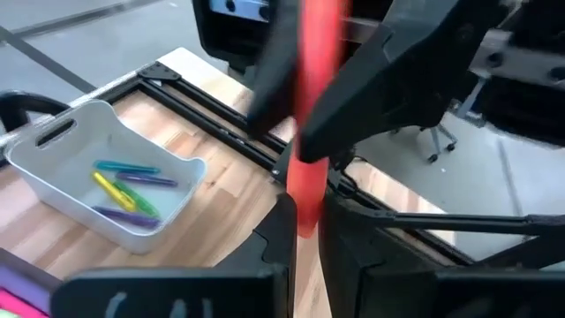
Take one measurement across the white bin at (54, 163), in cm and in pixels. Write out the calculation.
Real size ≈ 14.4 cm
Edges: (73, 217), (126, 127)
Size in pixels = √((126 − 73)² + (217 − 127)²) = 104 px
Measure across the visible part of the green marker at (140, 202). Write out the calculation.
Real size ≈ 8.5 cm
Edges: (115, 181), (158, 217)
Size in pixels = √((158 − 115)² + (217 − 181)²) = 56 px
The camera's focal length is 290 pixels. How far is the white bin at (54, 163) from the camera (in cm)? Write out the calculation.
Depth = focal length × real size ÷ size in pixels = 290 × 14.4 ÷ 104 = 40.2 cm
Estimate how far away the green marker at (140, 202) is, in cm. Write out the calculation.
Depth = focal length × real size ÷ size in pixels = 290 × 8.5 ÷ 56 = 44.0 cm
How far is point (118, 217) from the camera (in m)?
0.388
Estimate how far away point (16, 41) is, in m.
1.395
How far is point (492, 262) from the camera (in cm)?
49.4
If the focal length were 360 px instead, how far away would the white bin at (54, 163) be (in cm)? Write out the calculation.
Depth = focal length × real size ÷ size in pixels = 360 × 14.4 ÷ 104 = 49.8 cm
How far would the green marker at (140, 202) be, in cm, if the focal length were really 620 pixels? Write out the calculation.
Depth = focal length × real size ÷ size in pixels = 620 × 8.5 ÷ 56 = 94.1 cm
